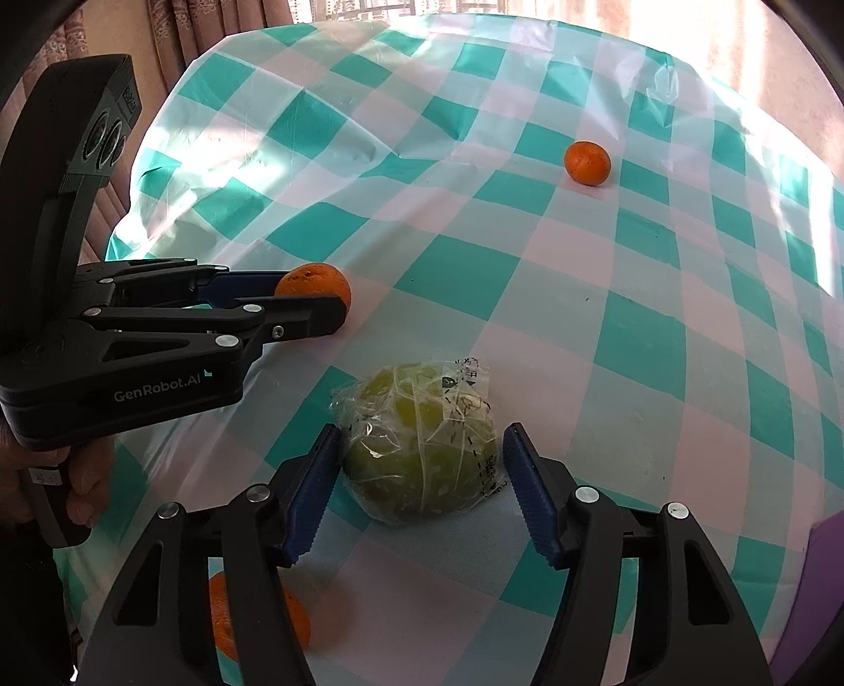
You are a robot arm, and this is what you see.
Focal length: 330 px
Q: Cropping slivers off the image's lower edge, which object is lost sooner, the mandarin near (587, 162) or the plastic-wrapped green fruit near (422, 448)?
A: the plastic-wrapped green fruit
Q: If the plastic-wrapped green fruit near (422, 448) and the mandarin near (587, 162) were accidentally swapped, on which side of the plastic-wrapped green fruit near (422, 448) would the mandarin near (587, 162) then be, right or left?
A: left
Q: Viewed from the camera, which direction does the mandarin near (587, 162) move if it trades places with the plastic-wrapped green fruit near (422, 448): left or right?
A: left
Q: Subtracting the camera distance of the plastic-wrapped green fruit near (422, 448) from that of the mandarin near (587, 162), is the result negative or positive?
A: positive
